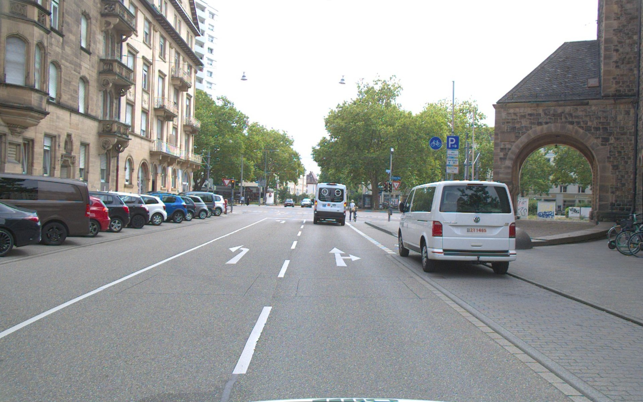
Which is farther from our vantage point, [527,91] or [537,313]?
[527,91]

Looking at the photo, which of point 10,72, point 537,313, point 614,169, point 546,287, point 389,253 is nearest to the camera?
point 537,313

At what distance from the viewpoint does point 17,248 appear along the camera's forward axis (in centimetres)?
1289

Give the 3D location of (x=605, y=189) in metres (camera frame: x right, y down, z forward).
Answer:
(14.66, -0.43, 28.47)

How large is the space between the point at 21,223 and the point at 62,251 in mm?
2043

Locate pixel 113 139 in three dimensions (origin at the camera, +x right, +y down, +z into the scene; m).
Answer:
(-13.44, -3.51, 34.11)

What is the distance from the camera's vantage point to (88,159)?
32707 millimetres

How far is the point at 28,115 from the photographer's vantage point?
24.0 meters

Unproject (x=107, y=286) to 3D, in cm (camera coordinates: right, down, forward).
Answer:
(-377, 146, 929)

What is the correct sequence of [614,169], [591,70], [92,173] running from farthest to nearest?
[92,173] > [591,70] > [614,169]

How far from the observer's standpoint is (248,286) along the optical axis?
959 centimetres

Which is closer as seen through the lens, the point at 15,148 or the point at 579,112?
the point at 15,148

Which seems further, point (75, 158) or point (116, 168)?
point (116, 168)

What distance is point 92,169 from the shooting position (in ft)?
109

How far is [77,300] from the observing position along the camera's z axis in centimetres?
804

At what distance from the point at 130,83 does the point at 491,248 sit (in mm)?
31244

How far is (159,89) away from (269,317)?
43.7 meters

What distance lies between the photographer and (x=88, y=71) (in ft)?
105

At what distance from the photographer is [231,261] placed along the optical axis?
13.2 metres

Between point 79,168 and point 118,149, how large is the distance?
532cm

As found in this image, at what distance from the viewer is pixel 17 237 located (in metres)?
12.9

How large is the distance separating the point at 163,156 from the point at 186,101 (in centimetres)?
1191

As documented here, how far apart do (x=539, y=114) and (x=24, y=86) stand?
25.8 meters
